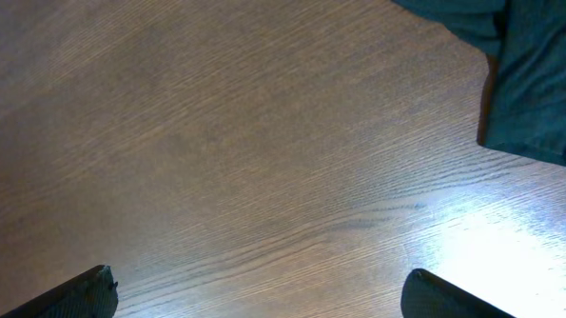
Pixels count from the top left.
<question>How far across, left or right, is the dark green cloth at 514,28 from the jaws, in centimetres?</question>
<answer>right by 20.1 cm</answer>
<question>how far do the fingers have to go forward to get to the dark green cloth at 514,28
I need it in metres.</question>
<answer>0.197 m</answer>
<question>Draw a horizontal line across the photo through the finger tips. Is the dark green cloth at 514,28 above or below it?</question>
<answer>above</answer>
